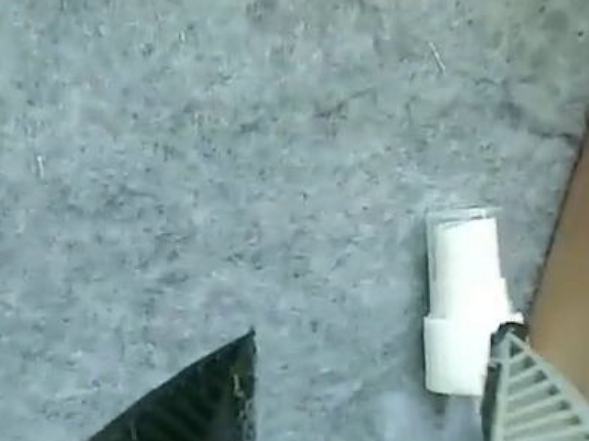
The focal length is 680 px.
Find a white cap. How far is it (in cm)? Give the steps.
Location: (468, 288)
Opposite edges: (468, 209), (468, 394)
Apparent span = 394 - 209 = 185 px
True span: about 4.5 cm
Depth = focal length * true span / apparent span = 680 * 4.5 / 185 = 16.5 cm
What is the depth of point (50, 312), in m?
0.163
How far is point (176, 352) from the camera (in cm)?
16.5
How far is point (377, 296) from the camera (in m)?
0.166
